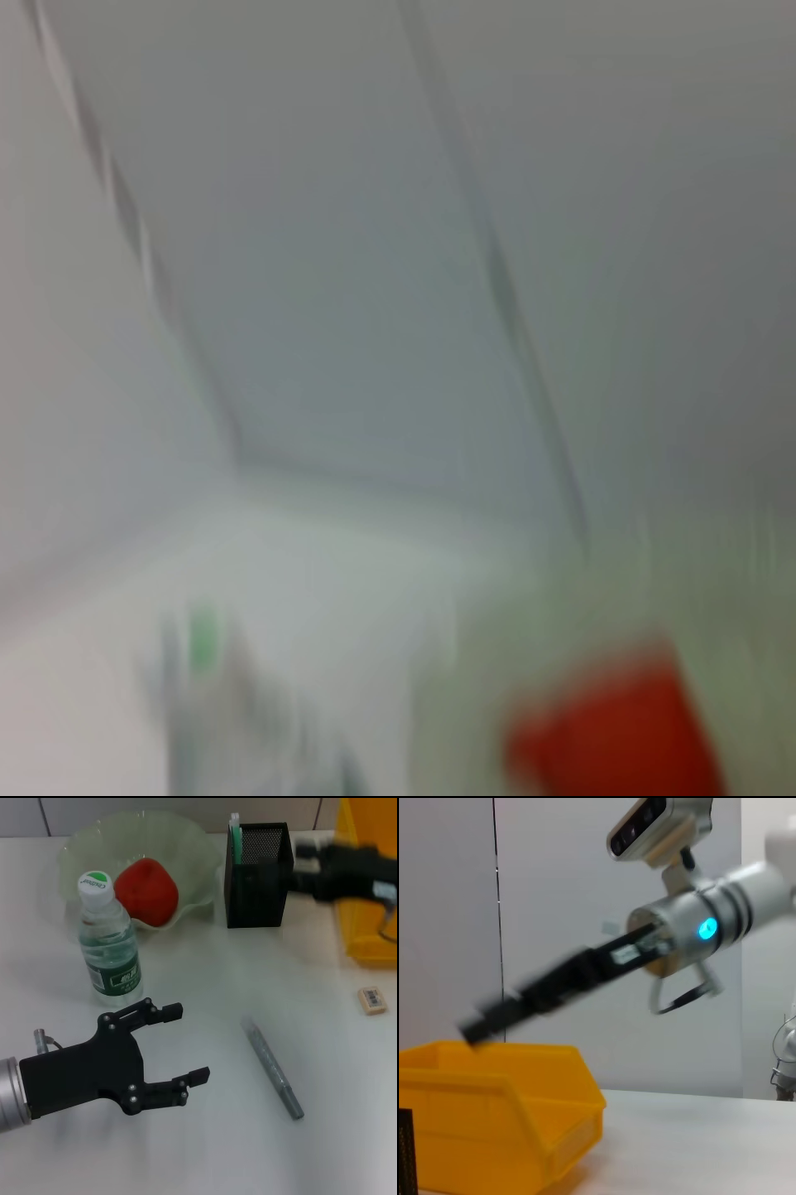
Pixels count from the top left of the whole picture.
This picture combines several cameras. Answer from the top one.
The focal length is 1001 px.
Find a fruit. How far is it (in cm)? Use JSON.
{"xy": [618, 748], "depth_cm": 37.9}
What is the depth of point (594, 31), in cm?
42.3
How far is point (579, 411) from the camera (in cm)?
53.7
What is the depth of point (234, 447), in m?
0.89
